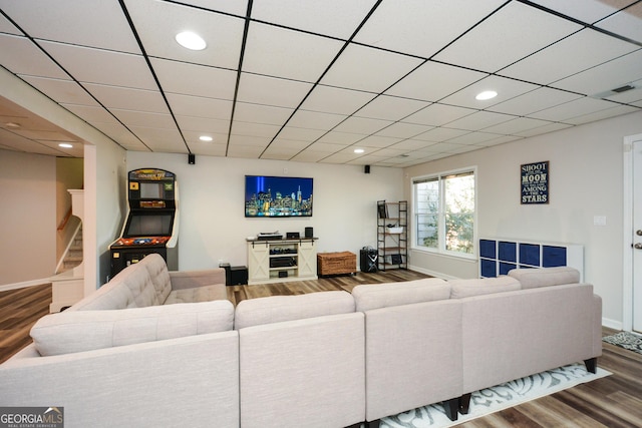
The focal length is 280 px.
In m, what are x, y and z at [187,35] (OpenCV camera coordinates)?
(-0.84, -1.12, 1.75)

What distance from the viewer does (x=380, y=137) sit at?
4.18 metres

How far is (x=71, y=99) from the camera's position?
2.78 metres

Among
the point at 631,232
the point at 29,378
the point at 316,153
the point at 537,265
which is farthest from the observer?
the point at 316,153

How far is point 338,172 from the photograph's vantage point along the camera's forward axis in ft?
21.2

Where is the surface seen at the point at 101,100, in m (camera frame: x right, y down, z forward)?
(-2.20, -1.14, 2.79)

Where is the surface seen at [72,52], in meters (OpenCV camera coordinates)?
(-1.73, -1.13, 1.94)

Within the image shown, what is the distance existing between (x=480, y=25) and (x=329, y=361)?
2.16 metres

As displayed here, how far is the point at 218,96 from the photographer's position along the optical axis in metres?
2.69

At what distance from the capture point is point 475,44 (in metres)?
1.86

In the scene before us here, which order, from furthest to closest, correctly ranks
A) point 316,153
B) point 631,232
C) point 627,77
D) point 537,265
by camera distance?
point 316,153 > point 537,265 > point 631,232 > point 627,77

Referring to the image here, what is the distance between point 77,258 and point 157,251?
7.56 feet

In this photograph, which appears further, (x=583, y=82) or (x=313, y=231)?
(x=313, y=231)

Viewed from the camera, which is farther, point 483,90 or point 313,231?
point 313,231

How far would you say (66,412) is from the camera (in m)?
1.17

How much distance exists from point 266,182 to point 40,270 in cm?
441

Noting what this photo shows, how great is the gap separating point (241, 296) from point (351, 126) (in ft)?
10.4

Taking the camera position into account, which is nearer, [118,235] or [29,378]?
[29,378]

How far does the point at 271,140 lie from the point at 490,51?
3111mm

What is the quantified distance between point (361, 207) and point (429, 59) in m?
4.70

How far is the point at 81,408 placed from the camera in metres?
1.18

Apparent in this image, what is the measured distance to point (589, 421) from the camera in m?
1.82

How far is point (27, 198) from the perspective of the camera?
5.00 metres
